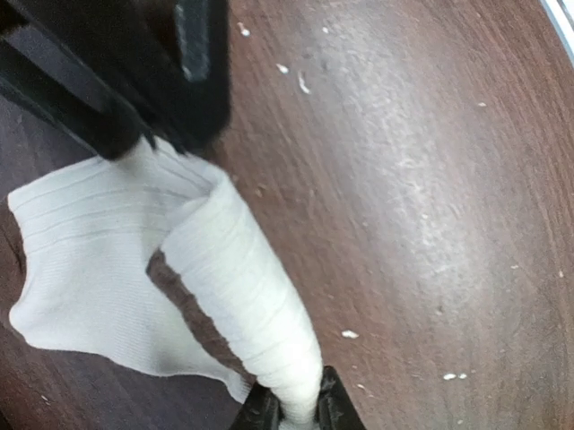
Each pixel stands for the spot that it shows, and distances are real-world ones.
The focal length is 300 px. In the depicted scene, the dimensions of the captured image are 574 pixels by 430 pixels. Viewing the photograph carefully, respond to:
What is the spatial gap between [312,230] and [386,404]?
7.8 centimetres

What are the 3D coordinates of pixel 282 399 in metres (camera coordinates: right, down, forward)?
(-0.003, 0.047, 0.072)

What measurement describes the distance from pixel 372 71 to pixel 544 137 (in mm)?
81

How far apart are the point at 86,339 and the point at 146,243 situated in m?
0.055

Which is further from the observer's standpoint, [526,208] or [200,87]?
[526,208]

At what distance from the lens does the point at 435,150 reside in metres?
0.094

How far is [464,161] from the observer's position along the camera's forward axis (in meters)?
0.095

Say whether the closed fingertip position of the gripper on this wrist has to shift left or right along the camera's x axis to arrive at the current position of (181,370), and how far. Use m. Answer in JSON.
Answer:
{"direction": "left", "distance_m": 0.044}

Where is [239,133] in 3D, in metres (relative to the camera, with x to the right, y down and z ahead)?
(-0.018, -0.029, 0.093)

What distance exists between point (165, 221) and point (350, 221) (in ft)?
0.198

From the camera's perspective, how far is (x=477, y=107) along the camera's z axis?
0.093 metres

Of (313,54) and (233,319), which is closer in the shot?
(233,319)

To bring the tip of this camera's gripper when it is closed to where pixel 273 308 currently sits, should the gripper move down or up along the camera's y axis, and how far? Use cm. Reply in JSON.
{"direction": "up", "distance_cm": 3.3}

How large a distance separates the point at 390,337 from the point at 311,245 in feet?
0.148

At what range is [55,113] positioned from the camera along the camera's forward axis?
63 mm

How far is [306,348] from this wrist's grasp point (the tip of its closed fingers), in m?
0.029

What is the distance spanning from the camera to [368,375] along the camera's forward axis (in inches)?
4.01

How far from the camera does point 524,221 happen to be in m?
0.097

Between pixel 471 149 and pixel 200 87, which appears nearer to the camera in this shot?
pixel 200 87

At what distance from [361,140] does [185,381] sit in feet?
0.360

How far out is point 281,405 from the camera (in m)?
0.073

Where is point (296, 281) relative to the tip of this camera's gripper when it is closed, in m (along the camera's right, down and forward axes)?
(-0.001, -0.034, 0.005)

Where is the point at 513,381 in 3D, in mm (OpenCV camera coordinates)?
(104, 75, 104)

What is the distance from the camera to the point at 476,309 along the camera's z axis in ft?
0.328

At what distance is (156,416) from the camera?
103 millimetres
